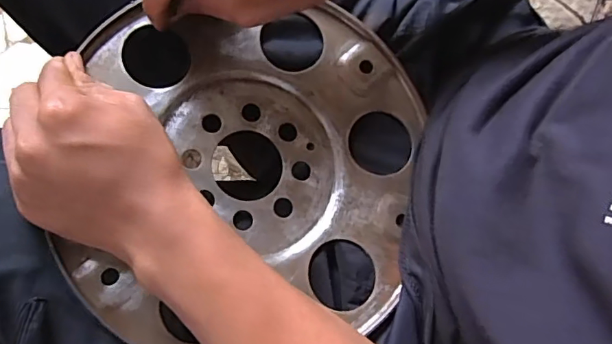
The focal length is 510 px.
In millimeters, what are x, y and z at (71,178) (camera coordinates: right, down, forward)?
(-125, 3, 258)

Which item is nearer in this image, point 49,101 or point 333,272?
point 49,101

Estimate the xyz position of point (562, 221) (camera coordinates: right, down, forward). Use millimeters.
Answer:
(132, 26, 279)

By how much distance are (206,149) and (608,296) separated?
0.237 m

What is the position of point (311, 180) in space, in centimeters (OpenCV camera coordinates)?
(0.3, 0.6, 35.8)

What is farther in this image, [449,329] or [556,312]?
[449,329]

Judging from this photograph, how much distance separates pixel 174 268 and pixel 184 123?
11.3cm

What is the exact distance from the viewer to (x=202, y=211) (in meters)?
0.281

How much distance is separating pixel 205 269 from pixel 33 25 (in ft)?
0.790

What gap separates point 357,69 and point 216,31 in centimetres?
10.6

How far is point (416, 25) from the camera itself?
40.3 centimetres

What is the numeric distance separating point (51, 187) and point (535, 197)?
0.860ft

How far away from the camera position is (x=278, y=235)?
345mm

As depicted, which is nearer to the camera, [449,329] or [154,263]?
[154,263]

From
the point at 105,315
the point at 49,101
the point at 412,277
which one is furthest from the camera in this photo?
the point at 412,277

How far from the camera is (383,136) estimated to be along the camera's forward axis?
0.377 m

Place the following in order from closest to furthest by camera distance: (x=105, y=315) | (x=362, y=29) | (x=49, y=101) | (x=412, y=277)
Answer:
1. (x=49, y=101)
2. (x=105, y=315)
3. (x=412, y=277)
4. (x=362, y=29)

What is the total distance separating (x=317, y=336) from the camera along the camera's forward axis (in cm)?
26.9

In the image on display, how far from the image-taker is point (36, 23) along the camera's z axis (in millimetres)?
361

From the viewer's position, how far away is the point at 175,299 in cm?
27.2

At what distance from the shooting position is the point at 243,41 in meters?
0.360

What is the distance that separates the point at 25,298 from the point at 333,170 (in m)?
0.214

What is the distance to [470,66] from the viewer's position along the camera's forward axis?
36.6 cm
